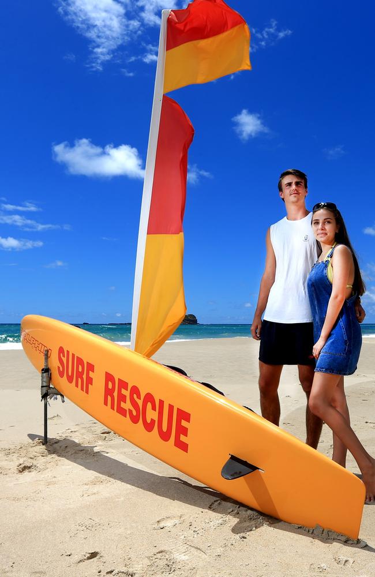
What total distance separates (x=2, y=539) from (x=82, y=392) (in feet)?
3.22

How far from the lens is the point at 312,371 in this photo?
237 cm

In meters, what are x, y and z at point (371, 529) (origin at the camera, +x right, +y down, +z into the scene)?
(0.75, 0.99, 1.73)

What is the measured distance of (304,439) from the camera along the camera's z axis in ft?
9.85

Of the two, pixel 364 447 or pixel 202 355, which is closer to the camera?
pixel 364 447

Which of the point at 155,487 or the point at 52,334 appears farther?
the point at 52,334

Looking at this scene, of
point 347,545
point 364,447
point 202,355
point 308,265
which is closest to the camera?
point 347,545

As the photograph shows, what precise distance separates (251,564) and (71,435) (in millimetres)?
1911

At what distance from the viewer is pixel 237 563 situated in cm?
146

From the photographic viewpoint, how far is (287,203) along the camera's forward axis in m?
2.51

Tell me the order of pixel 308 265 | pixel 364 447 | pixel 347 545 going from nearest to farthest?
1. pixel 347 545
2. pixel 308 265
3. pixel 364 447

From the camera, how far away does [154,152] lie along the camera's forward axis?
8.54 ft

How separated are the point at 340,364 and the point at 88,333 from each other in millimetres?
1498

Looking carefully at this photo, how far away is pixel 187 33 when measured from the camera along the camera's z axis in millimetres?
2709

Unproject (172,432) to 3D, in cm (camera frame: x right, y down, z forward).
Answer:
(-7, 70, 206)

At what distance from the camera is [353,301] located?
2.04m

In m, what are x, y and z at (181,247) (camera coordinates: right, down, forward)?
(-0.04, -0.25, 2.60)

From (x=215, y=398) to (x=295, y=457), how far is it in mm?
428

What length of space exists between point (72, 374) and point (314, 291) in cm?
154

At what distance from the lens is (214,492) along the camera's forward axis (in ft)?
6.98

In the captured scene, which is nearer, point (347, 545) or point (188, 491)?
point (347, 545)

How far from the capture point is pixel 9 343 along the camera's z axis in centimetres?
1344

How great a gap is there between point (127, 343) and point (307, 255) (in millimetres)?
12176
